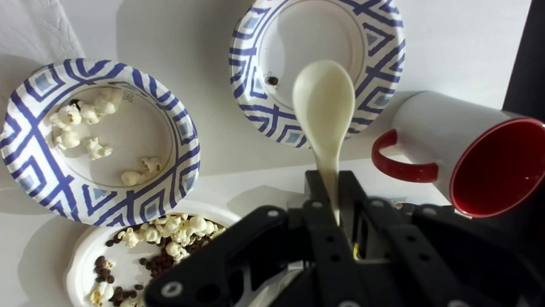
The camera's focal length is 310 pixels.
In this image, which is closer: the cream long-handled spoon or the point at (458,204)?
The cream long-handled spoon.

